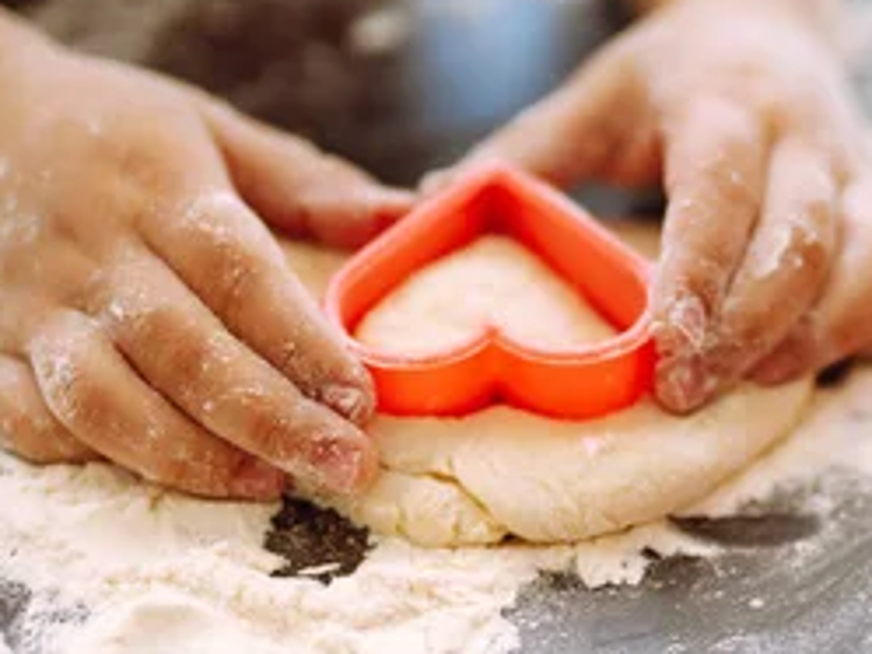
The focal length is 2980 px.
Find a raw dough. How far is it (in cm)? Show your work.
Pixel: (527, 445)
Edges: (299, 271), (740, 470)
Apparent span = √((740 − 299)² + (470 − 271)²) = 484 px
True span ≈ 8.1 cm
Distance from the camera = focal length × true span ÷ apparent span = 2980 × 8.1 ÷ 484 = 49.9 cm
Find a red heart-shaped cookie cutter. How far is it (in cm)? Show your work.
Pixel: (495, 347)
Edges: (334, 278), (649, 330)
Apparent span = √((649 − 334)² + (330 − 278)²) = 319 px
True span ≈ 5.4 cm
Distance from the camera = focal length × true span ÷ apparent span = 2980 × 5.4 ÷ 319 = 50.4 cm
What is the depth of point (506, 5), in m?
0.630
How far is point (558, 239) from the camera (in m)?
0.517
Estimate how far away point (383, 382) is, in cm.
49.1
